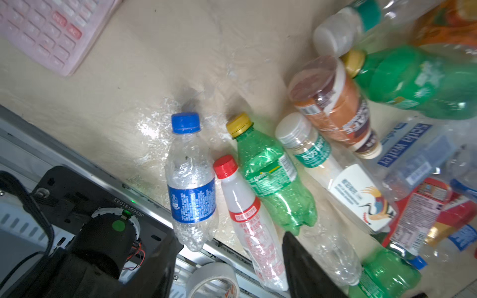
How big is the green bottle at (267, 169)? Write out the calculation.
True size ≈ 14.8 cm
Opposite edges: (234, 118), (304, 224)
Size in pixels = sqrt((304 - 234)^2 + (224 - 118)^2) = 127 px
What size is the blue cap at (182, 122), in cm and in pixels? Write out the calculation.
True size ≈ 2.8 cm
Opposite edges: (172, 124), (199, 121)
Size in pixels = sqrt((199 - 172)^2 + (124 - 121)^2) = 27 px
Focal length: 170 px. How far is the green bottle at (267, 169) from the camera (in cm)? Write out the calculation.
Depth = focal length * true size / size in pixels = 170 * 14.8 / 127 = 19.8 cm
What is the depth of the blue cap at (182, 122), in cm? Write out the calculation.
Depth = focal length * true size / size in pixels = 170 * 2.8 / 27 = 17.6 cm
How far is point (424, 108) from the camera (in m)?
0.19
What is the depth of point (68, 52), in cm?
16.6
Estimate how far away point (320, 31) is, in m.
0.18
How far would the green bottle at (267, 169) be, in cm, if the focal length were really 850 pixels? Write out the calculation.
Depth = focal length * true size / size in pixels = 850 * 14.8 / 127 = 99.1 cm
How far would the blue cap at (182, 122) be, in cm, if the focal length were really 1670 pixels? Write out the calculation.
Depth = focal length * true size / size in pixels = 1670 * 2.8 / 27 = 173.2 cm
